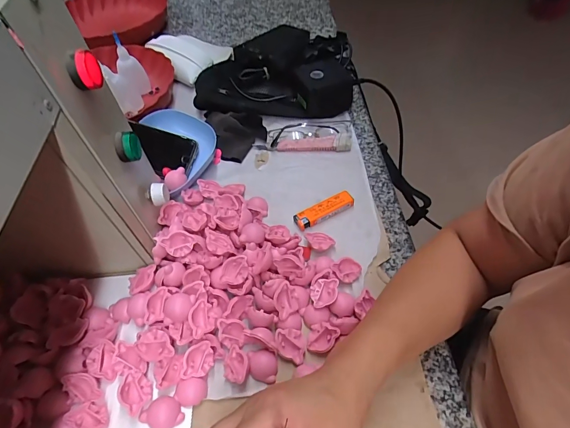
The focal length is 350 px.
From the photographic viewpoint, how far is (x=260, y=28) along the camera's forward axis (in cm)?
82.7

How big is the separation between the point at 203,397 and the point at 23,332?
18.8 cm

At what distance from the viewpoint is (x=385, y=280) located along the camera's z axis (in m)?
0.394

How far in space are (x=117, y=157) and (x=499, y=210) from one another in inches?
13.50

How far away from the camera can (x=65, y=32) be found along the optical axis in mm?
279

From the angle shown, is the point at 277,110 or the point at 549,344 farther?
the point at 277,110

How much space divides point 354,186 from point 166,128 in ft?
0.948

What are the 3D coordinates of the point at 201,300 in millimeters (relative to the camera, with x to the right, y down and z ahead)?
(-85, 89, 354)

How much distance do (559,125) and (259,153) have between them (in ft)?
8.400

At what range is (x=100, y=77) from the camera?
0.964 ft

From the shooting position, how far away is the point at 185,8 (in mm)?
926

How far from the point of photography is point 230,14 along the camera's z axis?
35.29 inches

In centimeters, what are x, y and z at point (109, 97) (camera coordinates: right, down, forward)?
(-16.4, -10.9, 33.8)

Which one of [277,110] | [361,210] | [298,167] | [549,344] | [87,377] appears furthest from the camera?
[277,110]

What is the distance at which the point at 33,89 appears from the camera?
0.785 feet

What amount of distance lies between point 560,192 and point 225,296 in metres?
0.307

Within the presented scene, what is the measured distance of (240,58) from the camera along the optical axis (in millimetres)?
685

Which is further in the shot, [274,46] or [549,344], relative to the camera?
[274,46]

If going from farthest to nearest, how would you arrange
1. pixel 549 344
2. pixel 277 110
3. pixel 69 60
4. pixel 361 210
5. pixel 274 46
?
1. pixel 274 46
2. pixel 277 110
3. pixel 361 210
4. pixel 69 60
5. pixel 549 344

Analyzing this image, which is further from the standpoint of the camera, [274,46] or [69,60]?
[274,46]

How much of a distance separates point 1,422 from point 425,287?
1.292 feet

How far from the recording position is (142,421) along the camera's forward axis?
307 millimetres

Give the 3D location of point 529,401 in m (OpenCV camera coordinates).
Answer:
(0.170, 0.130, 0.230)
